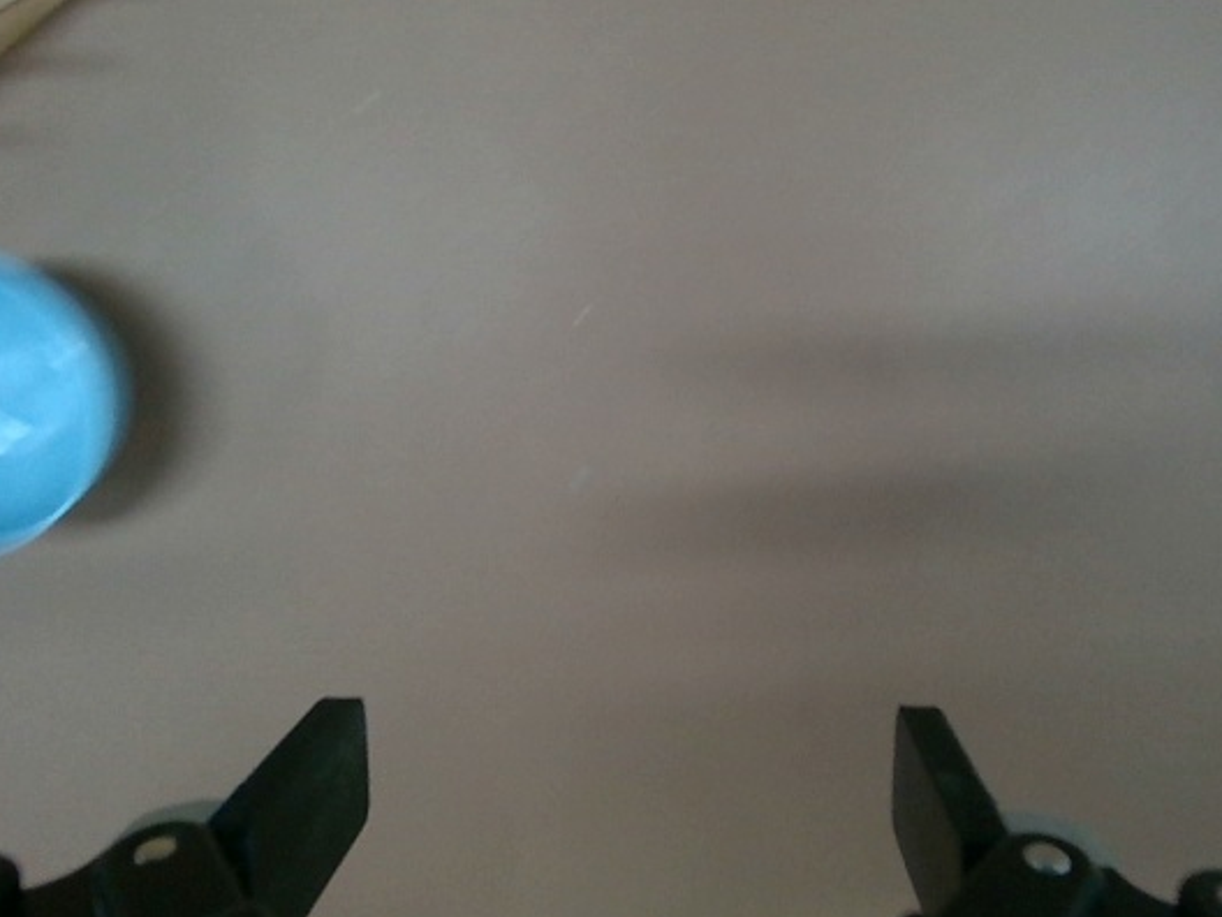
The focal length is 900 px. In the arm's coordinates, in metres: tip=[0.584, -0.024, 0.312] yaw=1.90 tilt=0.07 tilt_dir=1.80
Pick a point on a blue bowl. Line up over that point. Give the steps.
Blue bowl: pixel (31, 369)
Where the gripper would land: (629, 477)
Error right in the image ~ -0.291 m
Error up in the image ~ 0.067 m
Image right, in the arm's axes = (cos(yaw), sin(yaw)) = (cos(1.90), sin(1.90)) = (-0.323, 0.946)
Image up, in the arm's axes = (-sin(yaw), cos(yaw)) = (-0.946, -0.323)
Move = error right * image right + error up * image up = -0.291 * (-0.323, 0.946) + 0.067 * (-0.946, -0.323) = (0.031, -0.297) m
Goal = tip + move = (0.584, -0.024) + (0.031, -0.297) = (0.615, -0.321) m
Length of the move = sqrt(0.031**2 + (-0.297)**2) = 0.299 m
Already lined up (within 0.02 m)? 0.299 >= 0.02, so no
